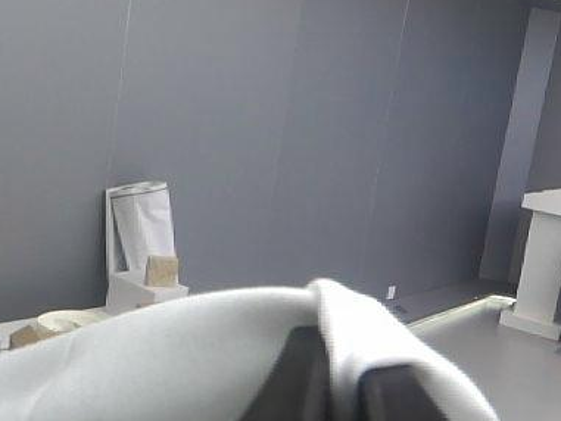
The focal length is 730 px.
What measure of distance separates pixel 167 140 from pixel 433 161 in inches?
97.00

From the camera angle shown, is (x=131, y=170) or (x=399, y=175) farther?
(x=399, y=175)

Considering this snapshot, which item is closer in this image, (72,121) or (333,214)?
(72,121)

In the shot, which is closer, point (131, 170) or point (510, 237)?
point (131, 170)

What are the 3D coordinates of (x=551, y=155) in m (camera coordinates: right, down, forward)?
(2.192, -0.447, 5.763)

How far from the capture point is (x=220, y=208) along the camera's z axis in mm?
3281

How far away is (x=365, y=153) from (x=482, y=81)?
164.3cm

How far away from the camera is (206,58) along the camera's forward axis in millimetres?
3033

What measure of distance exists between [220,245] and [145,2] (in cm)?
113.6

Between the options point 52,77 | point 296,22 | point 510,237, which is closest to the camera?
point 52,77

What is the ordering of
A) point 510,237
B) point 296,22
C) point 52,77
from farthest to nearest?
point 510,237
point 296,22
point 52,77

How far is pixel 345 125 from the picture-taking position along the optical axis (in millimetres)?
3950

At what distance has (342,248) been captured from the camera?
4189 millimetres

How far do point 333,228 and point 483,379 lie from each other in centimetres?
115.5

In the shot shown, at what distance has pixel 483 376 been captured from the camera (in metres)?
3.992

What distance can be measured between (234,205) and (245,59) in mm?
661

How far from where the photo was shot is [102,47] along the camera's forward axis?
261.8 cm

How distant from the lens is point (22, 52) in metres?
2.387

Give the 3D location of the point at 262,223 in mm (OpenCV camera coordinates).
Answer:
(-85, 60, 3543)

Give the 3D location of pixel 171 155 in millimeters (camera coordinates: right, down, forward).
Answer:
(-441, -225, 2981)

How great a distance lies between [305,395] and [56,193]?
2611 millimetres

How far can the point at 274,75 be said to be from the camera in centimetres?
339.6

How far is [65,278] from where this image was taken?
8.833 ft
